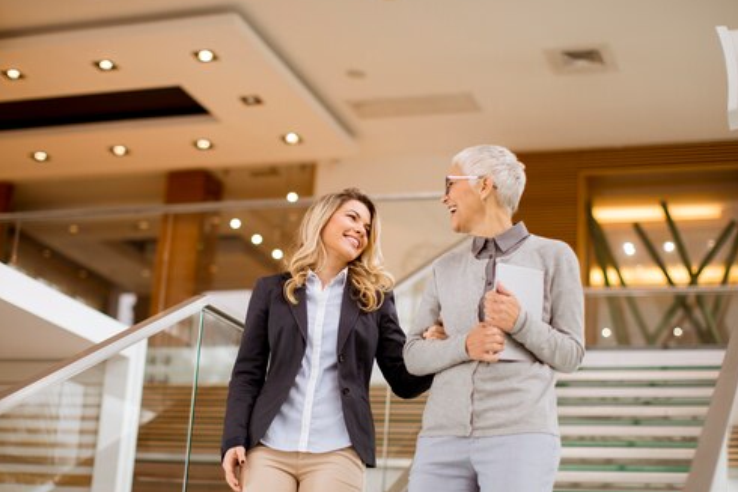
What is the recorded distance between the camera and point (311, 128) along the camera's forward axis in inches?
433

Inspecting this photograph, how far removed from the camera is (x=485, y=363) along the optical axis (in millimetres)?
3034

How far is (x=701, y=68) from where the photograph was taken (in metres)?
9.74

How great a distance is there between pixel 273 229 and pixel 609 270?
3589mm

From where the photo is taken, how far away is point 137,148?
11.6 metres

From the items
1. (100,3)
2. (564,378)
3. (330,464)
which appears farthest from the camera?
(100,3)

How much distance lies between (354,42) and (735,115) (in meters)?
5.01

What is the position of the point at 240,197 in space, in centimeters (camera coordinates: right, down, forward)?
(-137, -51, 1258)

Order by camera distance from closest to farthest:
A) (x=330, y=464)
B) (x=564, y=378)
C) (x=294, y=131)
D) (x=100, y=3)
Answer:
(x=330, y=464) < (x=564, y=378) < (x=100, y=3) < (x=294, y=131)

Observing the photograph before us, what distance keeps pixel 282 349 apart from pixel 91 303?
375 inches

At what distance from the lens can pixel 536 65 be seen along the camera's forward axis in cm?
983

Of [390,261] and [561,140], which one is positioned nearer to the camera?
[390,261]

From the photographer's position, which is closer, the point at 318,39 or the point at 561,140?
the point at 318,39

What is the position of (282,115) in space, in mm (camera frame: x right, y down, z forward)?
(-782, -1182, 10675)

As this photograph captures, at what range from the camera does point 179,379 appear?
16.5 ft

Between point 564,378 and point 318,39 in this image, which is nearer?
point 564,378

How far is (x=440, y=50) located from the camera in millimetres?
9650

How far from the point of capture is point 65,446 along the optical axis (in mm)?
5593

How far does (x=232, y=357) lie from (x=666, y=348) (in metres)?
5.00

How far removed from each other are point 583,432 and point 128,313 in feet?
21.7

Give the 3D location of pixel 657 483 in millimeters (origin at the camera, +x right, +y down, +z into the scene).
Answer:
(1427, 1178, 5852)

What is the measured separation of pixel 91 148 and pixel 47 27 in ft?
7.14

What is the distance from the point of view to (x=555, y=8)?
881 cm
